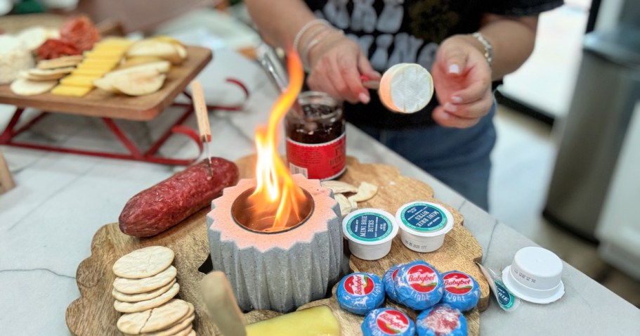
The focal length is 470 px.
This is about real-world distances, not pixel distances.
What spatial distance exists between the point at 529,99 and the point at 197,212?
226 cm

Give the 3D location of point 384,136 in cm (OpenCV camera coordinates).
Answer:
(15, -7, 107)

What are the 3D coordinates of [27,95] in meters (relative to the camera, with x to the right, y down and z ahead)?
(-0.60, -0.15, 0.97)

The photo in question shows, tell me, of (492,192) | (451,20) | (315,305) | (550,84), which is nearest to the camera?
(315,305)

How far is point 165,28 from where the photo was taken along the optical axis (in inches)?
89.0

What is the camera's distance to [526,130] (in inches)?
96.2

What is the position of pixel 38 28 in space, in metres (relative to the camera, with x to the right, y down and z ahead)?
(-0.71, -0.35, 1.20)

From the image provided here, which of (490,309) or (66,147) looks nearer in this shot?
(490,309)

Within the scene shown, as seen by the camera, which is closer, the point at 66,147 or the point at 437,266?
the point at 437,266

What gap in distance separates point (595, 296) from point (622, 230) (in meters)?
0.99

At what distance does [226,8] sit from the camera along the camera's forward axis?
2.55m

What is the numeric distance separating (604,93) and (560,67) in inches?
51.1

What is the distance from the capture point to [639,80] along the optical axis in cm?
130

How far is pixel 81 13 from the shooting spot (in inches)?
74.9

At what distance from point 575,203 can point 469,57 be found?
42.8 inches

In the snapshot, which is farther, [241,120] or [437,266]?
[241,120]

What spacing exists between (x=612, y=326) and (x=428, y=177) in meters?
0.40

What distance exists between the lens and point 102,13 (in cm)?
198

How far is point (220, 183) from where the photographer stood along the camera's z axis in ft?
2.67

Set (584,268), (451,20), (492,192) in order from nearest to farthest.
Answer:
(451,20)
(584,268)
(492,192)

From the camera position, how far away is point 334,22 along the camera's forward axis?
1022 mm

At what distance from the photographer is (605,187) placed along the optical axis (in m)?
1.49

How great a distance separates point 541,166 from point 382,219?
1751 mm
